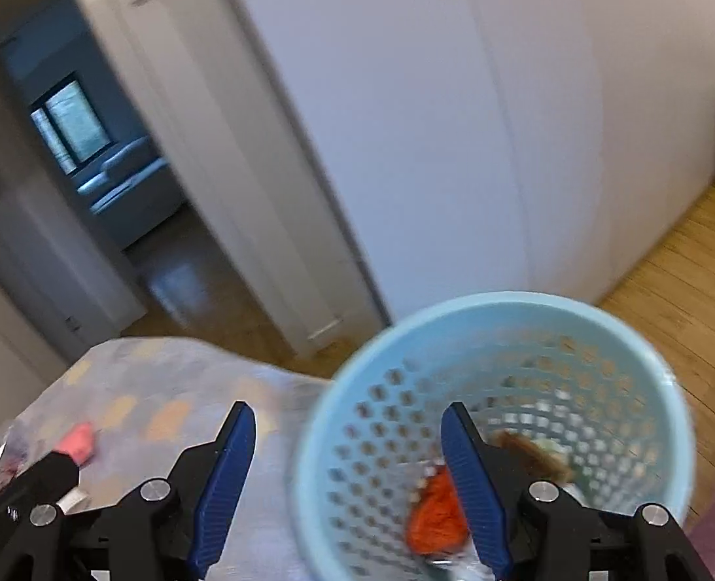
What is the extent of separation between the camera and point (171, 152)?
0.930m

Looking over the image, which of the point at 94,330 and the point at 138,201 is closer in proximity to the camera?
the point at 94,330

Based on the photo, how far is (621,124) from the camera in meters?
0.796

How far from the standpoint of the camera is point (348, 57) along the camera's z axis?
47.4cm

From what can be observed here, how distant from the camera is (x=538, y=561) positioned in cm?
5.5

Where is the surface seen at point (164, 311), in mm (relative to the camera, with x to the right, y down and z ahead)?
(-1166, 113, 2243)

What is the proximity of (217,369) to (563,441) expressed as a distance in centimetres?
34.1

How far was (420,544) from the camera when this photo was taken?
0.345 meters

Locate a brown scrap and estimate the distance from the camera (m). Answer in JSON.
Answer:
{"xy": [532, 453], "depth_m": 0.320}

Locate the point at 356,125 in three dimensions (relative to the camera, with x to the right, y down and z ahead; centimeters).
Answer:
(-0.1, -22.6, 52.2)

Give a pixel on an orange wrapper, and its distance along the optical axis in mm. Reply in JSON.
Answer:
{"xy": [434, 515], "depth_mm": 354}

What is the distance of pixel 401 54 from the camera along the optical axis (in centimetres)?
50.7

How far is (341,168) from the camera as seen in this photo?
1.762 ft

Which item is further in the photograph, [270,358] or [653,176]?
[270,358]

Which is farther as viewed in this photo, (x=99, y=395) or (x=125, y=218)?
(x=125, y=218)

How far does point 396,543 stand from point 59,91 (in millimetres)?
5601

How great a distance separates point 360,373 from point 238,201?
884 mm

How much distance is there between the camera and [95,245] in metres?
1.976

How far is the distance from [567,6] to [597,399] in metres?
0.768
